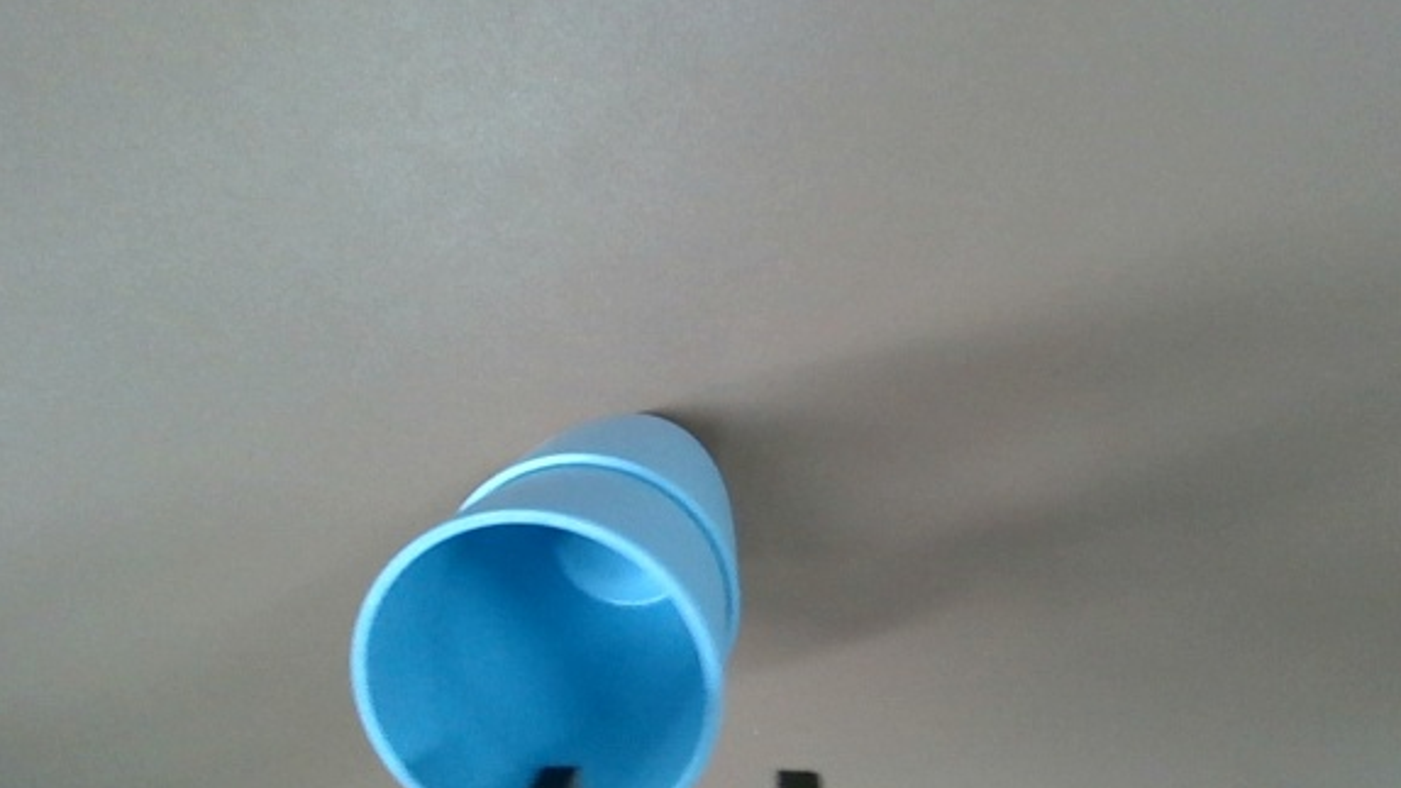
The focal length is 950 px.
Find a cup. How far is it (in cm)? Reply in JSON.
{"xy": [552, 628], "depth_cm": 29.1}
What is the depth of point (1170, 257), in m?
0.31
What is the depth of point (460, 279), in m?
0.32
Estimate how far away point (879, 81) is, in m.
0.30
